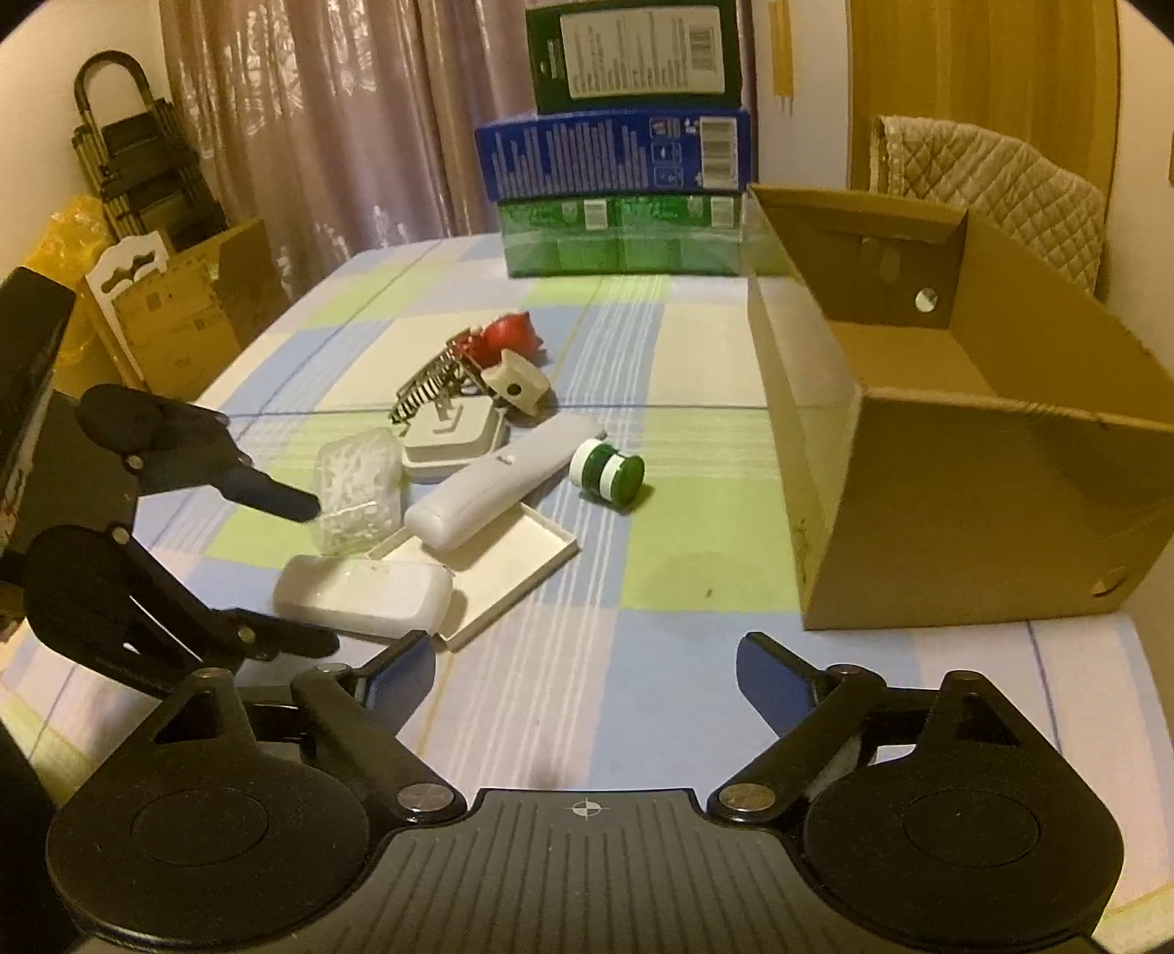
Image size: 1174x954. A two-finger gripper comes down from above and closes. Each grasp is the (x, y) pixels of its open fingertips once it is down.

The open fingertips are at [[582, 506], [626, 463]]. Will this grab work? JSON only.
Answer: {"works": true}

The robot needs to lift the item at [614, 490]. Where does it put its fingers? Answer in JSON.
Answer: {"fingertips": [[558, 484], [657, 473]]}

